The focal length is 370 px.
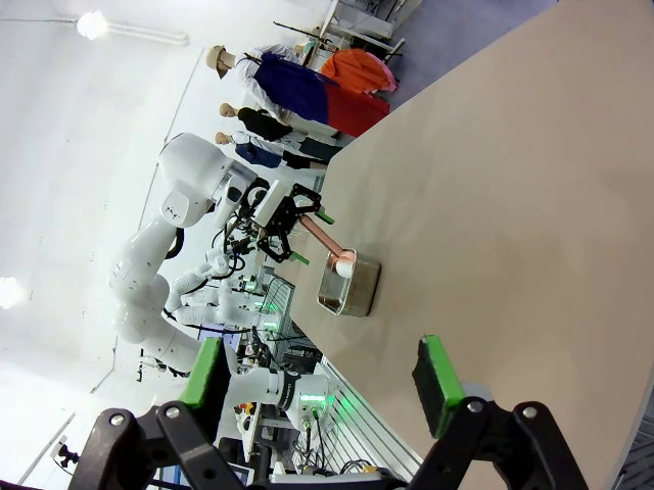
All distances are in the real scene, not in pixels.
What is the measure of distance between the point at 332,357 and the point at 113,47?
4.859m

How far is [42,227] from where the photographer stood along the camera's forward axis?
11.878ft

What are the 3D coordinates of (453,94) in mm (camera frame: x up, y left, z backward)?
(268, -212, -569)

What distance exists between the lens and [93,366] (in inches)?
158.95

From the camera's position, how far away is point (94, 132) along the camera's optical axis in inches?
146.70

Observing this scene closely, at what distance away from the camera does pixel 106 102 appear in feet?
12.206

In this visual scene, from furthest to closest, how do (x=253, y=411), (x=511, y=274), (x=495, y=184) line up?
(x=253, y=411), (x=495, y=184), (x=511, y=274)

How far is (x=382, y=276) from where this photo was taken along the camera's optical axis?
66.0cm

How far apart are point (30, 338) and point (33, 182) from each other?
203.3 centimetres

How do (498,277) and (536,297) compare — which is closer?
(536,297)

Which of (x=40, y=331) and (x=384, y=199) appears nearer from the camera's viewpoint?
(x=384, y=199)

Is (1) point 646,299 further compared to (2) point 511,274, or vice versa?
(2) point 511,274

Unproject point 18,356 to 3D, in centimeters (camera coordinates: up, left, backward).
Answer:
(-135.3, 398.0, -340.2)

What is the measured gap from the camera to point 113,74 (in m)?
3.691

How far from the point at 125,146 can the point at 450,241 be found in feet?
14.744

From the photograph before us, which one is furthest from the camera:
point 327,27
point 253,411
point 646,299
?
point 327,27

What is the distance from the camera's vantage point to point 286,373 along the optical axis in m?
1.105

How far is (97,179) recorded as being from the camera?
12.565ft

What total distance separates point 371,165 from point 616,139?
2.139 feet

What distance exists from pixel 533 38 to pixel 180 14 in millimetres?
4575

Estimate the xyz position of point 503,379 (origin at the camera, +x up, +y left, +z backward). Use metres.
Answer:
(-0.128, -0.174, -0.327)

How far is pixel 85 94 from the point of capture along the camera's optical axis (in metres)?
3.597

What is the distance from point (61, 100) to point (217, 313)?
3.735m
